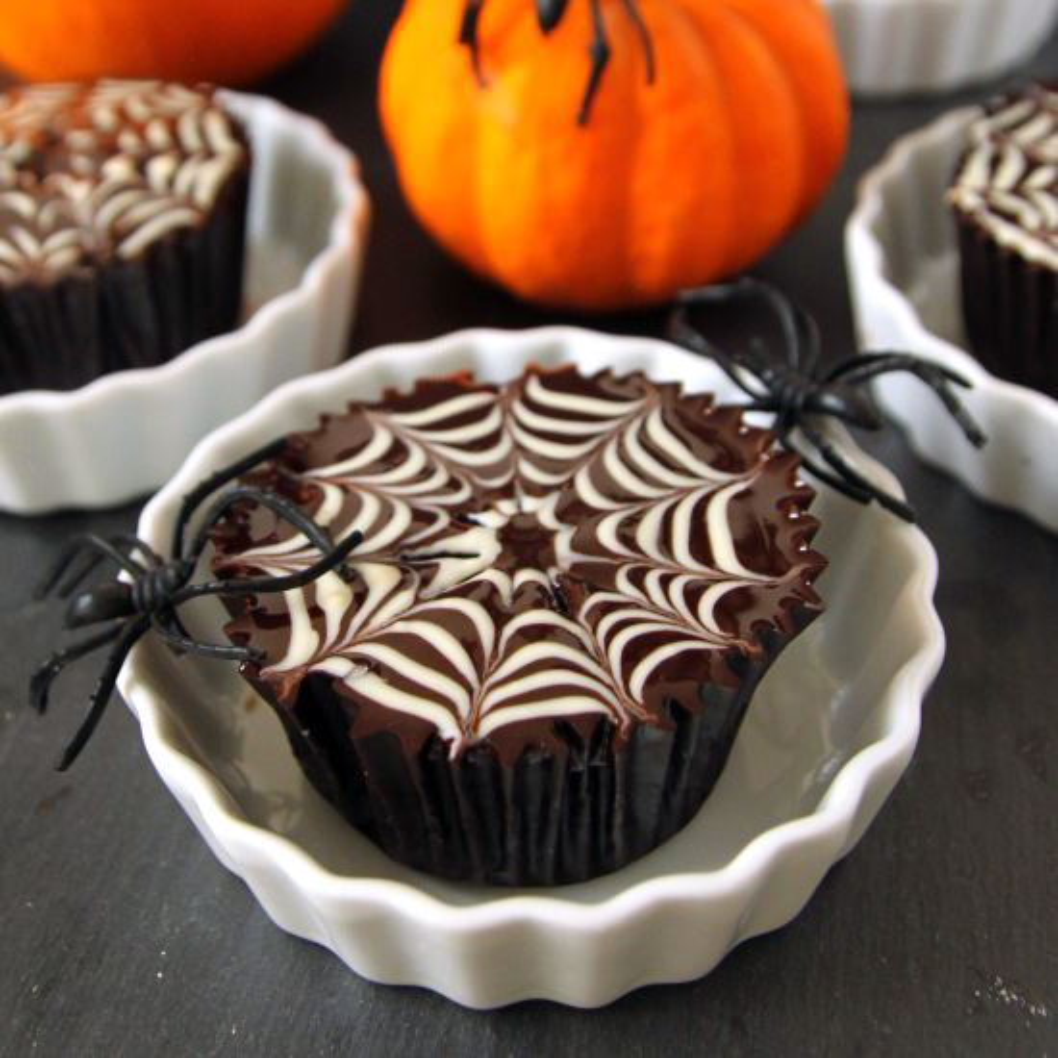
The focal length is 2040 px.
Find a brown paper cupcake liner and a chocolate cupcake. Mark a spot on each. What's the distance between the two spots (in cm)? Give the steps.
Brown paper cupcake liner: at (528, 791), depth ~ 26.1 cm
Chocolate cupcake: at (526, 616), depth ~ 26.8 cm
Gap across the image ~ 2.2 cm
Depth gap = 26.8 - 26.1 = 0.7 cm
Straight-line distance = sqrt(gap across the image**2 + depth gap**2) = sqrt(2.2**2 + 0.7**2) = 2.3 cm
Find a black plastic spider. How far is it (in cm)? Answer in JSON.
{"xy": [164, 589], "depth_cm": 27.4}
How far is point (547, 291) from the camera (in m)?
0.366
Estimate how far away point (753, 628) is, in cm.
26.5
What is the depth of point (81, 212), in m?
0.342
